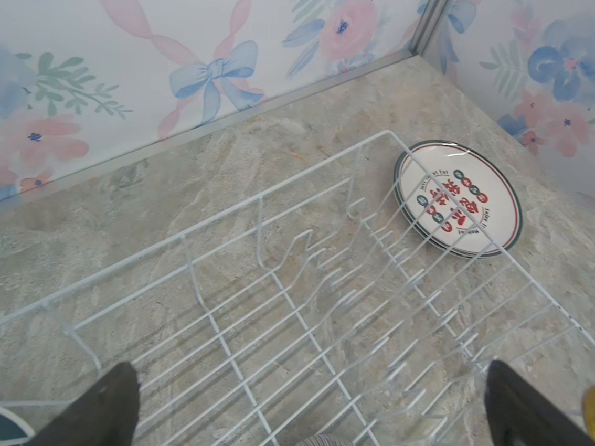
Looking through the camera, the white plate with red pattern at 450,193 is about 16.8 in away.
